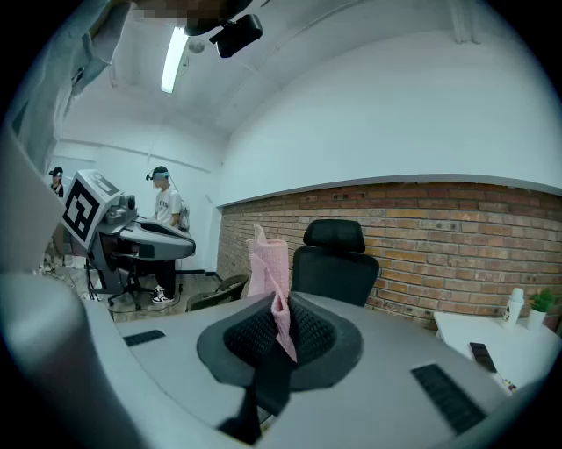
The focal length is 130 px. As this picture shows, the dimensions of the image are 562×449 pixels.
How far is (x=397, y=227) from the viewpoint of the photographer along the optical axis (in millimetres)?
674

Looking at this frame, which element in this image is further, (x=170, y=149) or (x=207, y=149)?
(x=207, y=149)

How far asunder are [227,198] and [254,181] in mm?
836

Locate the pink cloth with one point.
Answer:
[270,281]

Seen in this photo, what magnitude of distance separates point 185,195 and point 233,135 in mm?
1825

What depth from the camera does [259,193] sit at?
1.522 m

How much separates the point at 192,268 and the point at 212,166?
7.885 ft

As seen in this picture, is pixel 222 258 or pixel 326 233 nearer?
pixel 326 233

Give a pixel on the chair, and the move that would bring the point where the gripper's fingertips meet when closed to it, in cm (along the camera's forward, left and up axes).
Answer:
(334, 259), offset (73.0, -35.4, -18.1)

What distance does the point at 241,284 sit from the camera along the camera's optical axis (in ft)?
3.273

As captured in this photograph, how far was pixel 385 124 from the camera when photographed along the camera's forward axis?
0.618m

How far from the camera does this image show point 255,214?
1818mm

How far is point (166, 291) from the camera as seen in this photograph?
4.439 feet

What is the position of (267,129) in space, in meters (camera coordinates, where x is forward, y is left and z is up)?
(1.658, 0.209, 1.359)

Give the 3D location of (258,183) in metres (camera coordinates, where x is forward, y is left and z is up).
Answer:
(1.572, 0.286, 0.496)

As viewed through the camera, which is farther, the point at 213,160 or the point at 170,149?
the point at 213,160

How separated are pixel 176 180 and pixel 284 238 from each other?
266.5cm

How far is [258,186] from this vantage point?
1.563 meters

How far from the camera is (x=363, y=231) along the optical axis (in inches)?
32.60
